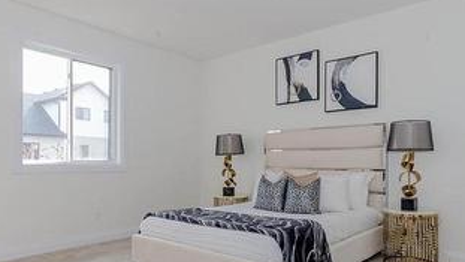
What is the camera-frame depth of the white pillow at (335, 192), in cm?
343.8
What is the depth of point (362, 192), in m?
3.588
